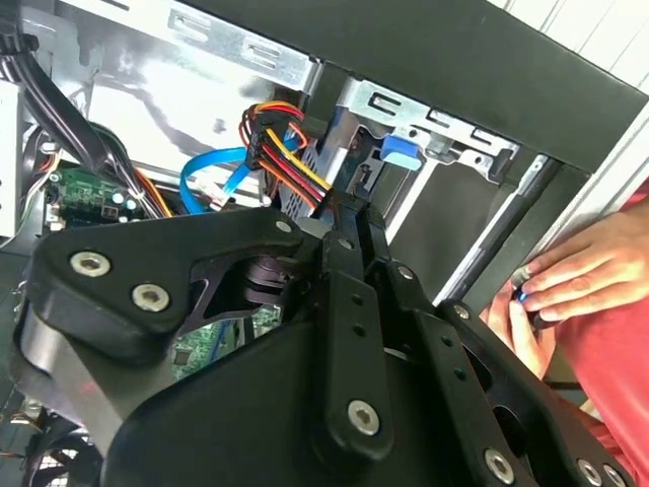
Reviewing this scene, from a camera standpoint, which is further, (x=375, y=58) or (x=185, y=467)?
(x=375, y=58)

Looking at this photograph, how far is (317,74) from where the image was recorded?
137mm

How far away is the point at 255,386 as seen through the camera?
0.232 ft

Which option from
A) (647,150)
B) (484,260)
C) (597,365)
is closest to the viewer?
(484,260)

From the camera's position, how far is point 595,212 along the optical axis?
442 millimetres

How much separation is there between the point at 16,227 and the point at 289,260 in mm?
116

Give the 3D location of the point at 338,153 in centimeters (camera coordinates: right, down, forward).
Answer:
(0.7, -3.8, 17.8)

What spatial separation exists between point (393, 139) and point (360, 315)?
0.100 metres

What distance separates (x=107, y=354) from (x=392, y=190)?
0.474ft

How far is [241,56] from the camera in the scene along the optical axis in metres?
0.128

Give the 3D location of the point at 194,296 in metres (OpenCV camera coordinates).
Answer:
(-0.031, 0.014, 0.097)

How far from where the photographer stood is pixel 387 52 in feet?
0.434

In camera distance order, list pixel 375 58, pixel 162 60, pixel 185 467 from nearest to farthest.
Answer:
pixel 185 467, pixel 375 58, pixel 162 60

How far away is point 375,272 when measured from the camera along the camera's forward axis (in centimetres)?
13.3

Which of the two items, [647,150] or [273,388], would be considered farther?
[647,150]

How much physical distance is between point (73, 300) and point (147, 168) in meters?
0.277

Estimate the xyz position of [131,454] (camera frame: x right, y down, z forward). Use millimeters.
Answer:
(-25, 28, 53)

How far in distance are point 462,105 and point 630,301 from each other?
1.281 feet

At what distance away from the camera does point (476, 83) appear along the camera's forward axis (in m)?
0.144

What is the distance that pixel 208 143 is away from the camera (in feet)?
1.034

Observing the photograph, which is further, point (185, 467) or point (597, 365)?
point (597, 365)

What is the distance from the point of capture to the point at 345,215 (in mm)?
149

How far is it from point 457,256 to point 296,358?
0.170 meters
